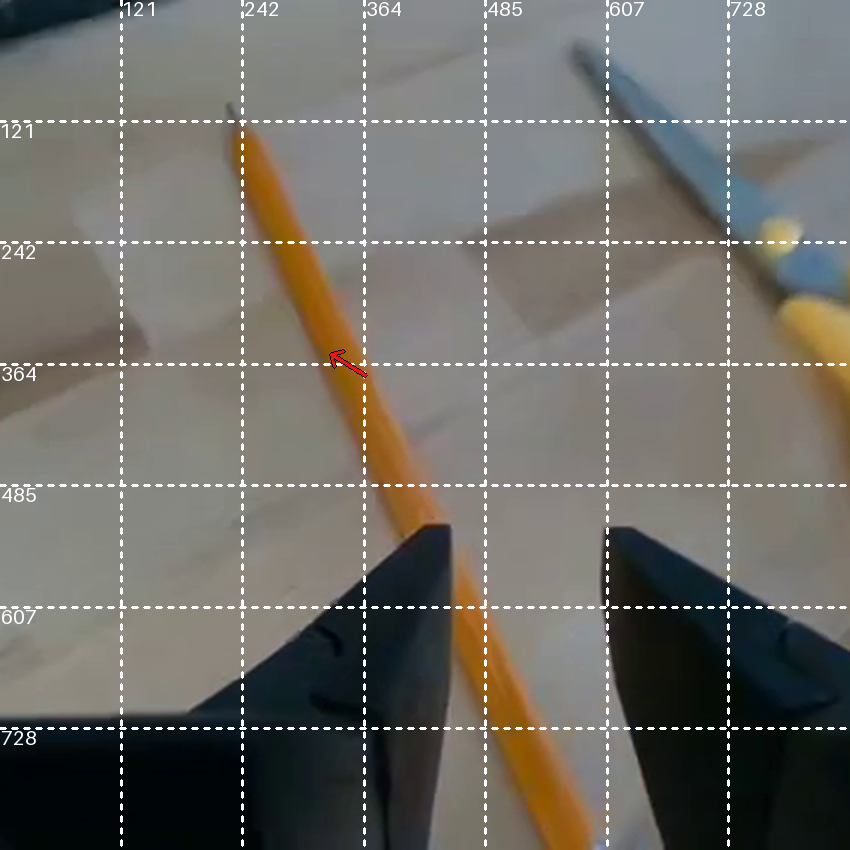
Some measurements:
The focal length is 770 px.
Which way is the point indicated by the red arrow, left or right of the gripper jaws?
left

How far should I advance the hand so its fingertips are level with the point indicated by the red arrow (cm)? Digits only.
5

